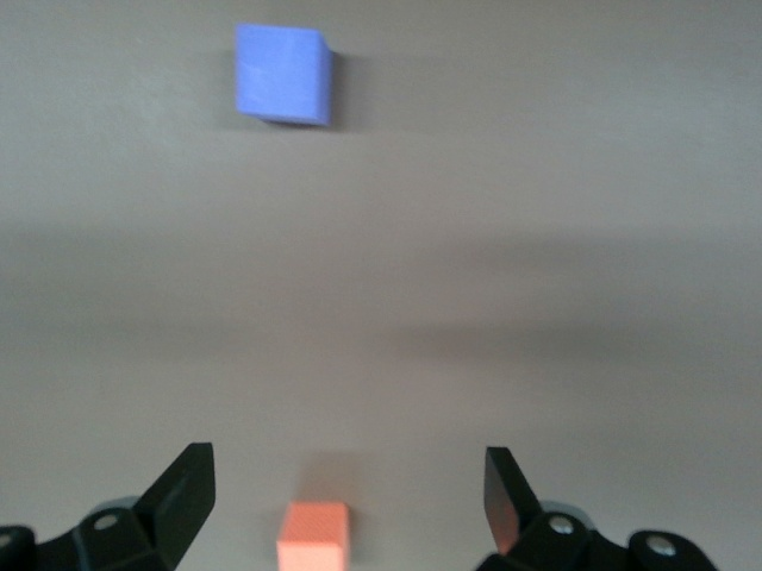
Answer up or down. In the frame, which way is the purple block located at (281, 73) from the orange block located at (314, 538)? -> up
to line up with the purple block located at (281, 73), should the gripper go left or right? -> left
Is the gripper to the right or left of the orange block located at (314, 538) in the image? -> right
